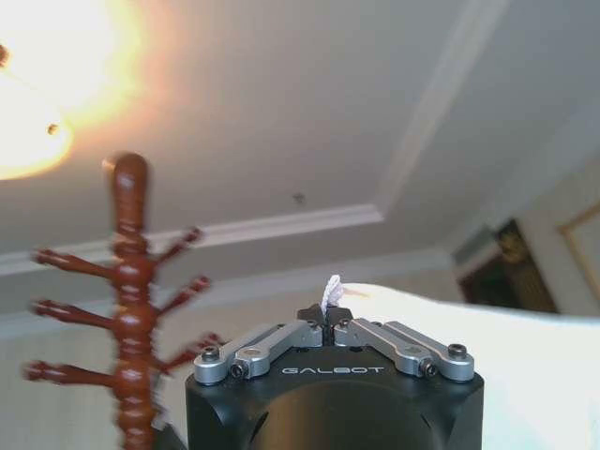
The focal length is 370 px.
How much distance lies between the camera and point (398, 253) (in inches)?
150.49

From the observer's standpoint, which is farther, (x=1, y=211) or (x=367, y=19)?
(x=1, y=211)

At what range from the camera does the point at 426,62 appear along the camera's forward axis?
172.0 cm

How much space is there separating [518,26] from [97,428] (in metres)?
3.827

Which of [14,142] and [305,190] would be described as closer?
[14,142]

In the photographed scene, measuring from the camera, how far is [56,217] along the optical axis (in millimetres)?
2273

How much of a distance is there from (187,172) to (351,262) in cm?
210.7

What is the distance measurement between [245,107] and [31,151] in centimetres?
90.5

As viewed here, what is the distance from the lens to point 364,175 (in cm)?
253.8

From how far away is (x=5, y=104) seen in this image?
1103mm

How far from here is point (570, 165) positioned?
7.510 ft

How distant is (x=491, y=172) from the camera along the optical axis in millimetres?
2602

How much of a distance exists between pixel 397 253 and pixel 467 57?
2402 millimetres

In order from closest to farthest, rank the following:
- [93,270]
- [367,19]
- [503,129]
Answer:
[93,270] → [367,19] → [503,129]

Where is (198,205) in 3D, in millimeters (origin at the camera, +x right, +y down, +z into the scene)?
(-695, -161, 2483)

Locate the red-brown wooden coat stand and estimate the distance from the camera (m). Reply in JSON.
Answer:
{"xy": [132, 300], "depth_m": 0.656}

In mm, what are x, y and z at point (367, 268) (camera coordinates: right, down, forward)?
(669, 398, 3783)

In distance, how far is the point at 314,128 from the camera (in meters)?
2.012
